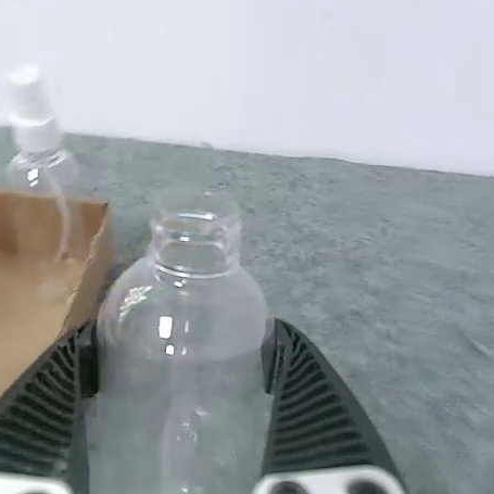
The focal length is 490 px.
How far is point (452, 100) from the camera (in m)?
0.428
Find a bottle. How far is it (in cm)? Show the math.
Position in the image: (186, 325)
Endpoints: (97, 341), (267, 346)
Size in pixels = √((267 - 97)² + (346 - 341)²) = 170 px
Actual size ≈ 4.1 cm
Distance from the camera = focal length × actual size / size in pixels = 490 × 4.1 / 170 = 11.8 cm
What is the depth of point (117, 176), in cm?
42.8
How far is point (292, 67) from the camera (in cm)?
42.7
